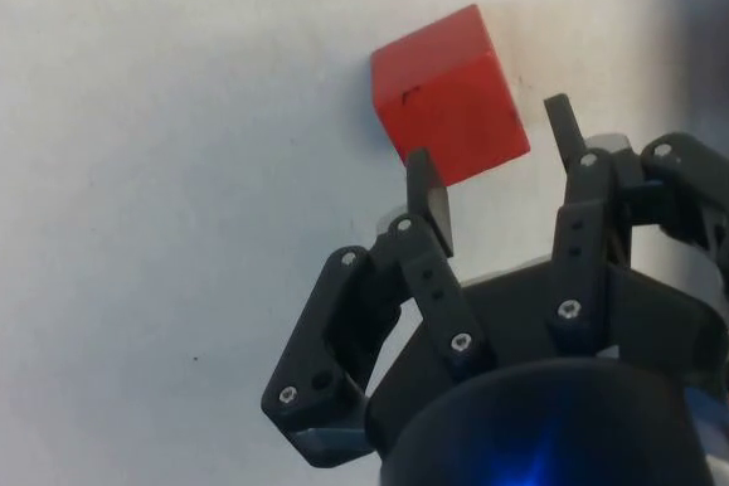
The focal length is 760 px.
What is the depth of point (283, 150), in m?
0.36
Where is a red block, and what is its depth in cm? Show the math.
Pixel: (442, 96)
Endpoints: (384, 127), (503, 77)
Apparent size = sqrt((503 - 384)**2 + (127 - 77)**2) = 129 px
Physical size ~ 4.3 cm
Depth = focal length * physical size / apparent size = 760 * 4.3 / 129 = 25.3 cm
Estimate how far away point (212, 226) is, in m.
0.39
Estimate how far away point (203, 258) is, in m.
0.40
